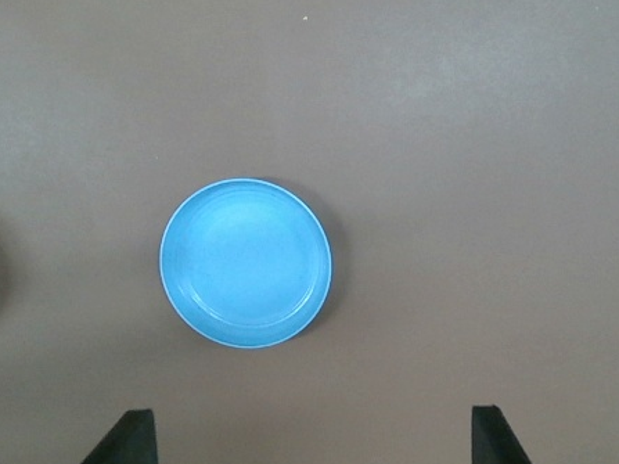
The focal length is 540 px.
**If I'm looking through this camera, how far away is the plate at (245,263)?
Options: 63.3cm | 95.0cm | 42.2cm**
63.3cm

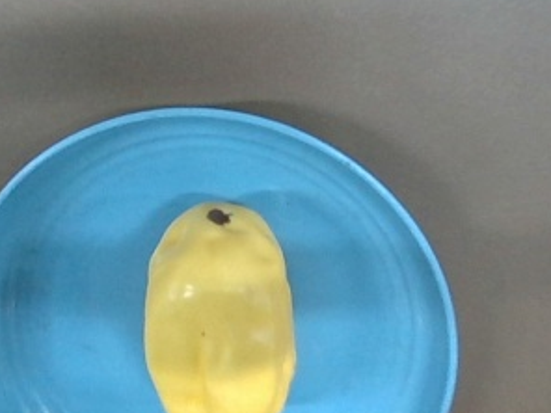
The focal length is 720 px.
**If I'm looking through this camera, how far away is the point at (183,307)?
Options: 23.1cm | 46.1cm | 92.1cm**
23.1cm

